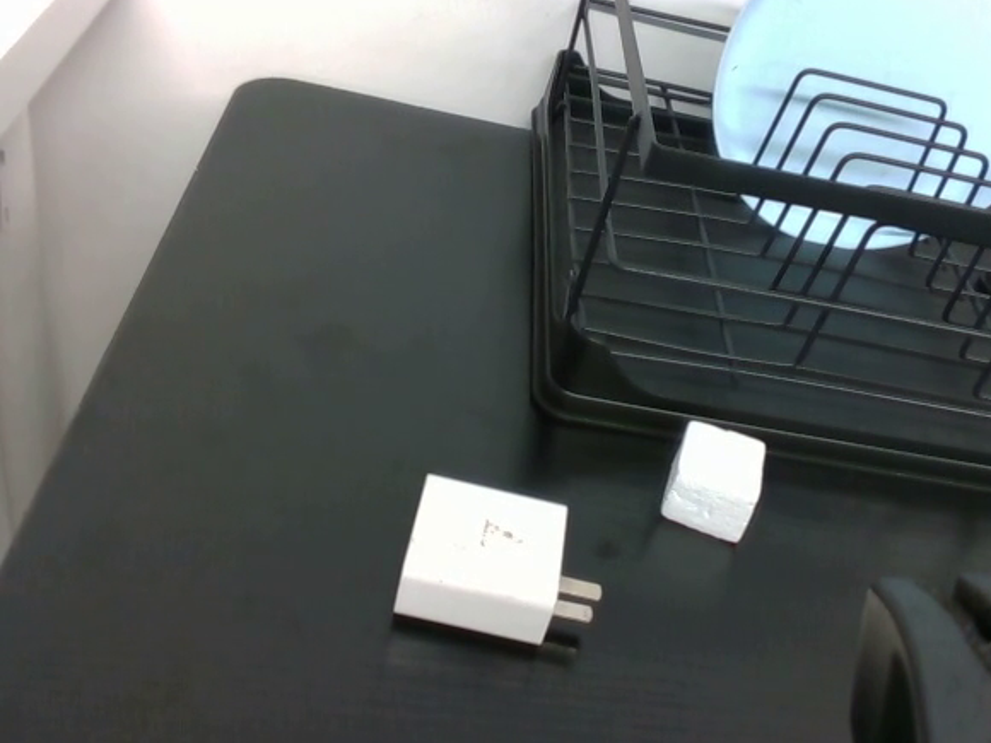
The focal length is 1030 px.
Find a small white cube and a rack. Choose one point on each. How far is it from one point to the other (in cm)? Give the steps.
Small white cube: at (715, 480), depth: about 44.4 cm
Rack: at (932, 356), depth: about 56.6 cm
Difference in the image plane: about 15.0 cm
Depth difference = 56.6 - 44.4 = 12.2 cm
Distance = sqrt(difference in the image plane^2 + depth difference^2) = sqrt(15.0^2 + 12.2^2) = 19.3 cm
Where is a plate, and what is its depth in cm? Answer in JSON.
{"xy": [985, 40], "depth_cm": 62.2}
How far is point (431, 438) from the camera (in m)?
0.460
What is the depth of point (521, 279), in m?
0.575
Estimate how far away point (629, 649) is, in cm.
39.2
